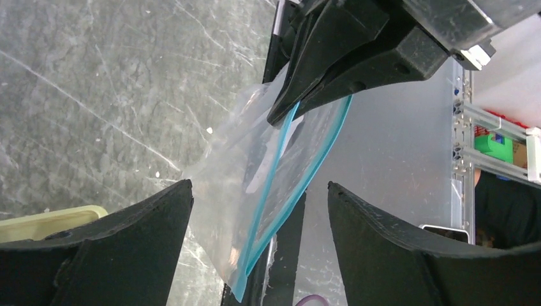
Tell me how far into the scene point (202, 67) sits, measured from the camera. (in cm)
Around 46.6 cm
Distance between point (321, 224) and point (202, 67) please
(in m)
Around 0.346 m
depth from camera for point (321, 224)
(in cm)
Around 50.1 cm
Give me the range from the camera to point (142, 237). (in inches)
Around 3.6 in
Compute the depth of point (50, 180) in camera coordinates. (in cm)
Around 36.3 cm
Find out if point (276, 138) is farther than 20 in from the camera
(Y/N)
N
